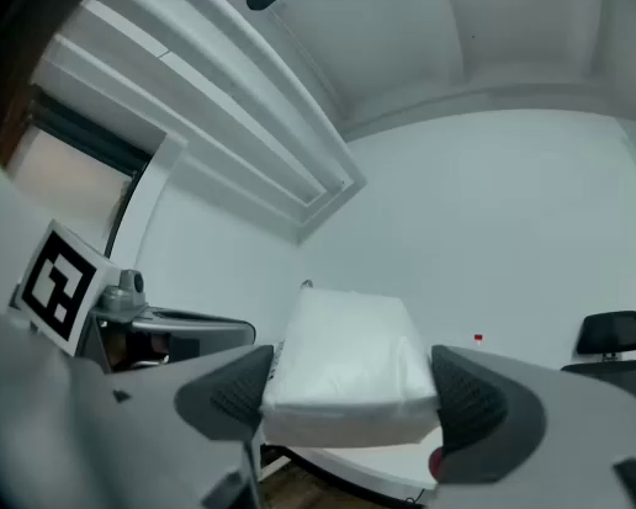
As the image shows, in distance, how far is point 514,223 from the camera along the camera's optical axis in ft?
1.93

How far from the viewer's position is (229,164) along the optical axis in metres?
1.03

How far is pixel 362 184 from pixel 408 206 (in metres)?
0.38

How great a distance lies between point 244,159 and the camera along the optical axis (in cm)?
110.8

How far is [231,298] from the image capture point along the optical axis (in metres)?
0.98

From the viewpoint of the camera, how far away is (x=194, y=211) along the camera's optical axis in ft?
2.85

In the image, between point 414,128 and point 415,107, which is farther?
point 415,107

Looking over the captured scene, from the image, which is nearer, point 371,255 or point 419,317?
point 419,317

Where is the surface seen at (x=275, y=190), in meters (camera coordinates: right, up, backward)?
(-0.310, 0.456, -1.297)

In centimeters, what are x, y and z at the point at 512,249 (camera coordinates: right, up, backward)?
(87.0, 2.4, -57.5)

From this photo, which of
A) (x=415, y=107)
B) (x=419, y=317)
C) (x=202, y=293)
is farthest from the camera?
(x=415, y=107)

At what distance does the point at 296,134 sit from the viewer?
3.077 feet

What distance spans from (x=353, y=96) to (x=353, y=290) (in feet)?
7.00

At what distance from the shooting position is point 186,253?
83.0 centimetres

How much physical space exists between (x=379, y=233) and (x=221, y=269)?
35.31 inches

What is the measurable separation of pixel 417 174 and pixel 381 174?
0.807 ft

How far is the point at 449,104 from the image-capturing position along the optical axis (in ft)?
3.62

